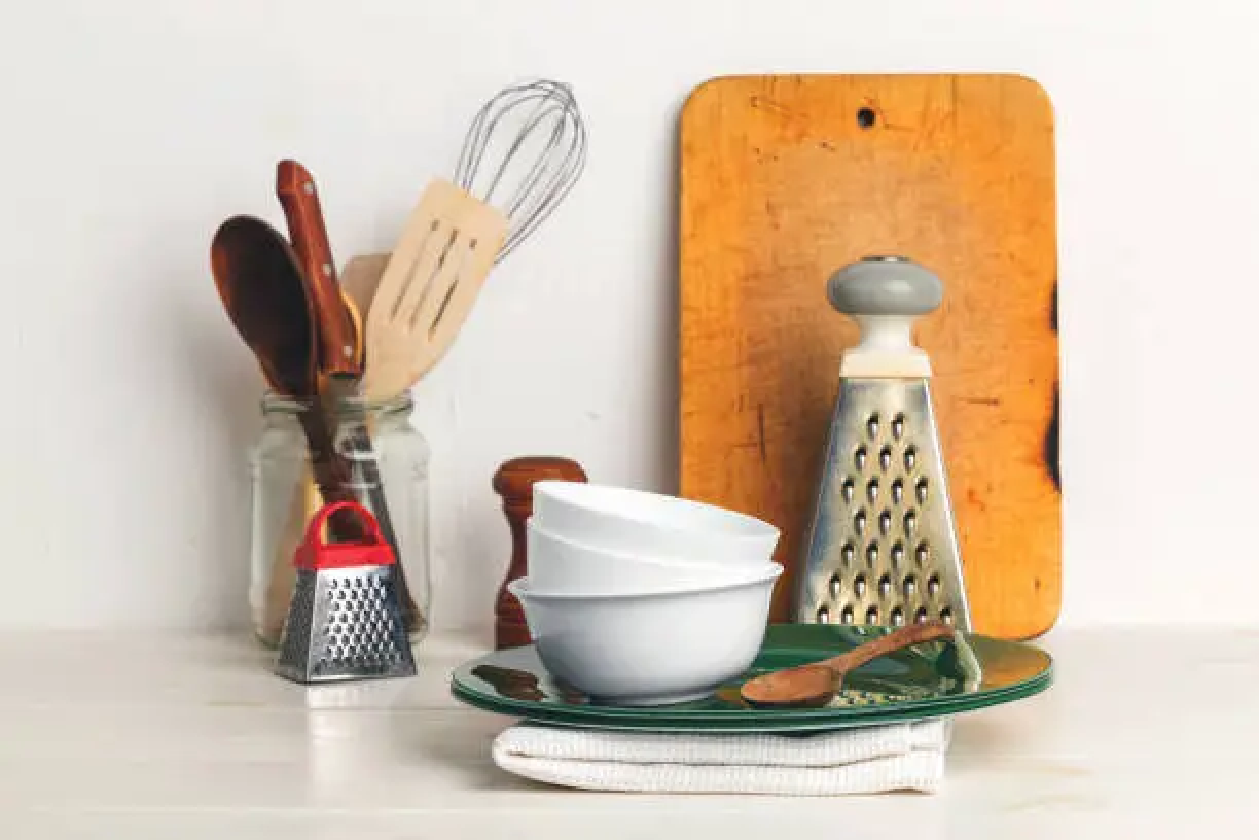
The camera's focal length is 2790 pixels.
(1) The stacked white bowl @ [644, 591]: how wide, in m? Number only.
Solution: 0.12
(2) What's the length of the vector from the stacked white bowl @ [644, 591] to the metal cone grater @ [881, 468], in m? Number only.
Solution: 0.32
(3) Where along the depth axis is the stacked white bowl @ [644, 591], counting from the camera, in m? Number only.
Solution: 1.36
